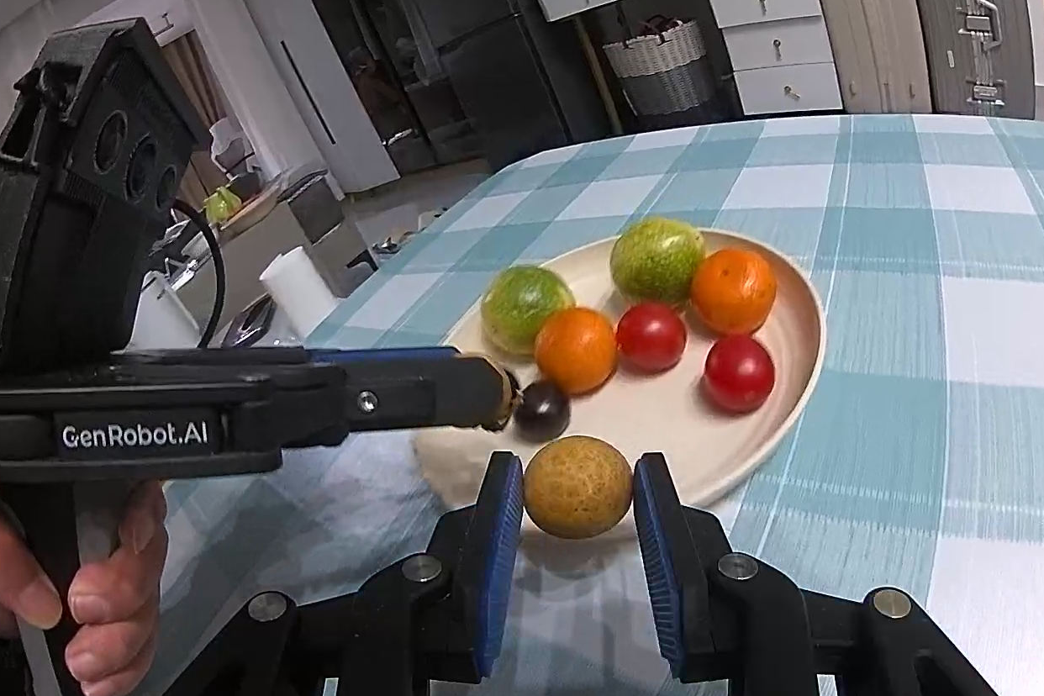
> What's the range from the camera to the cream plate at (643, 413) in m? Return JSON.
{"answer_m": 0.225}
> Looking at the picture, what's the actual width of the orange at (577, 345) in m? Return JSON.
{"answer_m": 0.038}
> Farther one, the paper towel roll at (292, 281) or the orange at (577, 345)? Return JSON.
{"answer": "paper towel roll"}
